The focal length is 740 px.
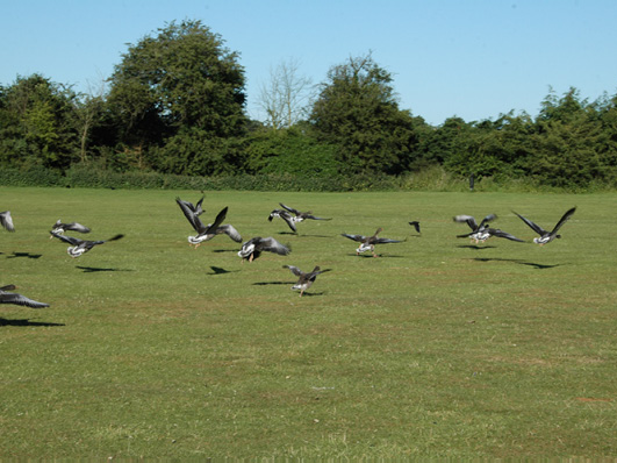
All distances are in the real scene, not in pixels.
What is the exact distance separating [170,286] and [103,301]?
2.41 metres

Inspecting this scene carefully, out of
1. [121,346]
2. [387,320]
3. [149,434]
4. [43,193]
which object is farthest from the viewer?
[43,193]

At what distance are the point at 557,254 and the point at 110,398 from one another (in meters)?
19.1

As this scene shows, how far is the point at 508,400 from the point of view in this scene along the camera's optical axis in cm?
869

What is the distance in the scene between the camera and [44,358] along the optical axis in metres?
10.5

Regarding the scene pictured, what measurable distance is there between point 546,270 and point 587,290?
3.52 metres

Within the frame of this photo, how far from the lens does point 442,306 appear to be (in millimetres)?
14938

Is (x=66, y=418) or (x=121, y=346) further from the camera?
(x=121, y=346)

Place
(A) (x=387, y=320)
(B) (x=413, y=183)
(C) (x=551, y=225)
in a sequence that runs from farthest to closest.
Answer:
(B) (x=413, y=183) > (C) (x=551, y=225) > (A) (x=387, y=320)

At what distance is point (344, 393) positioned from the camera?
8.90m

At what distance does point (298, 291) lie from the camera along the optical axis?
16.7 m

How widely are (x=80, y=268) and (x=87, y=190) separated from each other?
4856cm

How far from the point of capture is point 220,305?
49.2 feet

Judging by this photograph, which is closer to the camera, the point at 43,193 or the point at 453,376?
the point at 453,376

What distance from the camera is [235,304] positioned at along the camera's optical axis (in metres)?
15.1

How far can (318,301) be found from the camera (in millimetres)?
15401

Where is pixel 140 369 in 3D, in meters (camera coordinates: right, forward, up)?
(-2.29, 10.00, -1.88)

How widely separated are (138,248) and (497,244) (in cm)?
1309

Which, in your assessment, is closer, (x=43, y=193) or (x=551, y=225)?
(x=551, y=225)

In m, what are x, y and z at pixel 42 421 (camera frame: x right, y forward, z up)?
(-2.85, 7.85, -2.03)

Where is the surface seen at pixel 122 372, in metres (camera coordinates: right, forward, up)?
(-2.48, 9.81, -1.89)

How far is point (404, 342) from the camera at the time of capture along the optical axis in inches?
460

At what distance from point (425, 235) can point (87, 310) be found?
61.4 feet
